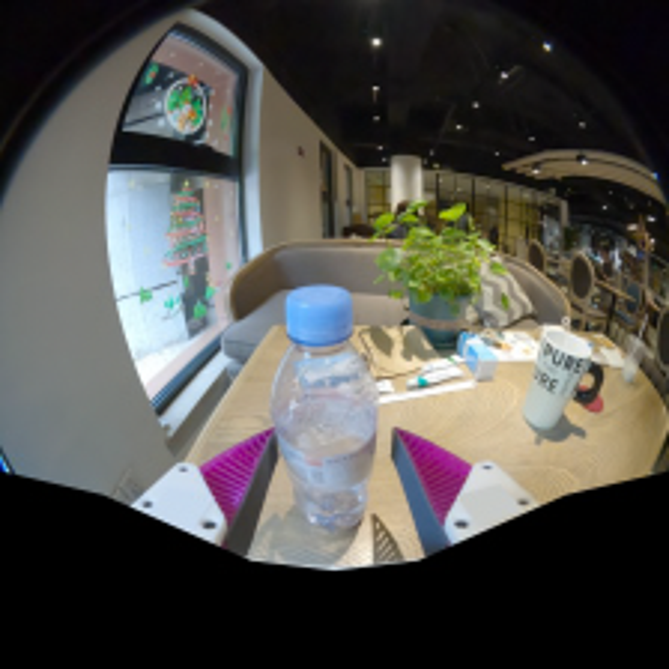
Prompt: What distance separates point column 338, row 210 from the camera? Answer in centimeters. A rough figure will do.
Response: Somewhere near 456 centimeters.

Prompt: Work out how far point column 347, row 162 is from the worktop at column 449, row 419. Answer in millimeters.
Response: 5969 millimeters

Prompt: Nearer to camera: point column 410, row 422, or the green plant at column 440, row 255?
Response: Point column 410, row 422 is the nearer one.

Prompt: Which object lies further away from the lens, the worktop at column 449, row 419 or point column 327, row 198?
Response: It would be point column 327, row 198.

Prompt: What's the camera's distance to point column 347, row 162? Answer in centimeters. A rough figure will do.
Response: Close to 486 centimeters.

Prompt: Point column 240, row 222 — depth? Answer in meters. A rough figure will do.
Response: Maybe 1.59 meters.

